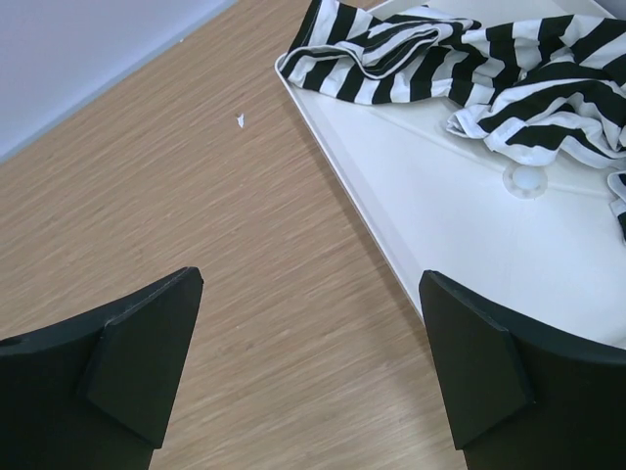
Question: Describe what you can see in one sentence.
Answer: A crumpled black-and-white striped cloth lies in a white tray on a wood-grain surface, with two dark gripper fingers at the bottom of the view.

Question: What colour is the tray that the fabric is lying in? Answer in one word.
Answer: White

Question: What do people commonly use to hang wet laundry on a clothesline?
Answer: Clothes pegs

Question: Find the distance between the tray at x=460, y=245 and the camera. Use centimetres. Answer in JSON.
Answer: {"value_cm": 33.3}

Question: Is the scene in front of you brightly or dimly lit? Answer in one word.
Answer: Brightly

